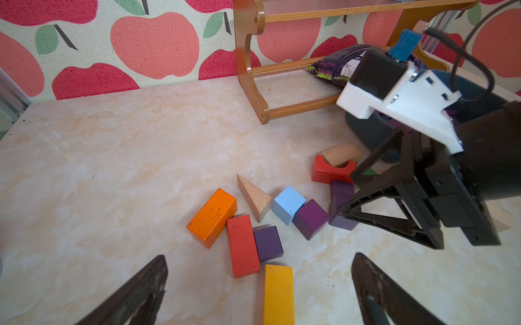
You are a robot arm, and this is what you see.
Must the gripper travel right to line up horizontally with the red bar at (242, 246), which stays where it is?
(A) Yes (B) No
B
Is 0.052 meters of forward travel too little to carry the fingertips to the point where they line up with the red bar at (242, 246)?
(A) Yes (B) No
A
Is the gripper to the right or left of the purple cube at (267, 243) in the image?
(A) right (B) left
B
